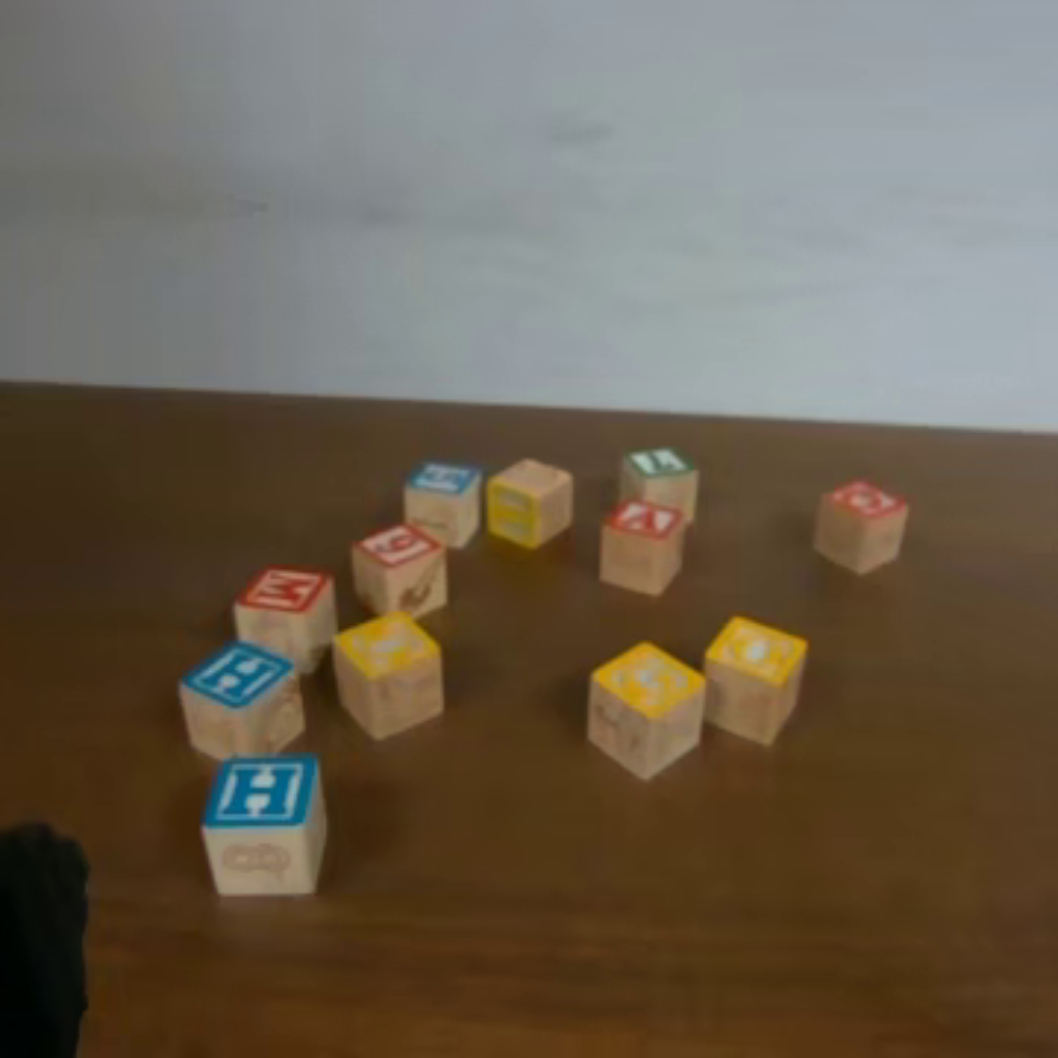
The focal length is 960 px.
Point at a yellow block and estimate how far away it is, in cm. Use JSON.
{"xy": [648, 677], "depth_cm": 34.4}
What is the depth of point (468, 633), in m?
0.413
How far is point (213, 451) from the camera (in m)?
0.568
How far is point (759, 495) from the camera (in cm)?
53.0
